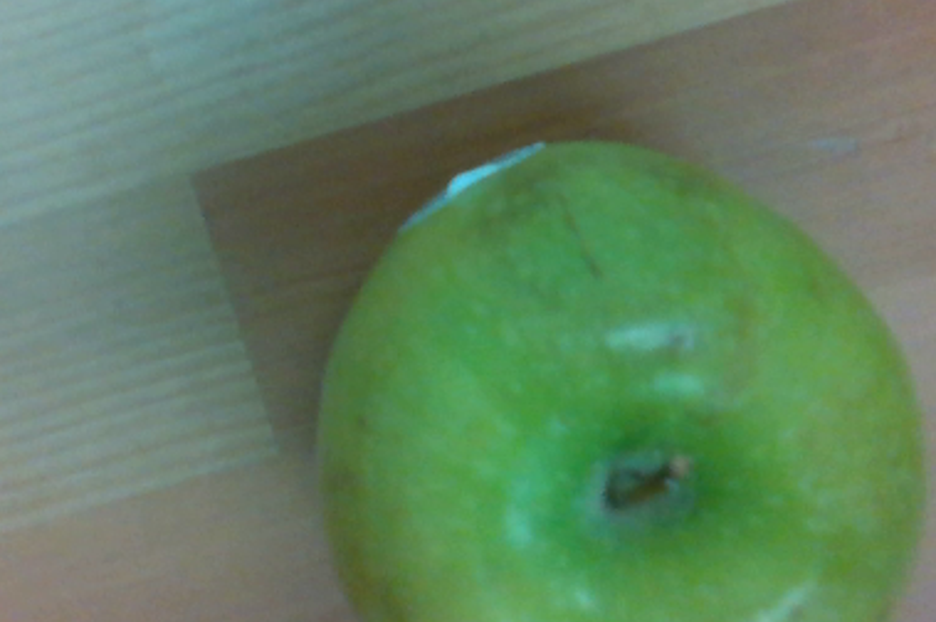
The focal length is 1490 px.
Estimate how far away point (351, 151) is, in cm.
19.3
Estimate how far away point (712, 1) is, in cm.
19.1
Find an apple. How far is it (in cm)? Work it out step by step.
Pixel: (621, 445)
Opposite edges: (317, 444), (922, 444)
Span in the image = 922 − 317 = 605 px
True span ≈ 6.4 cm
Distance = focal length × true span / span in the image = 1490 × 6.4 / 605 = 15.8 cm
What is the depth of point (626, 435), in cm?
15.0
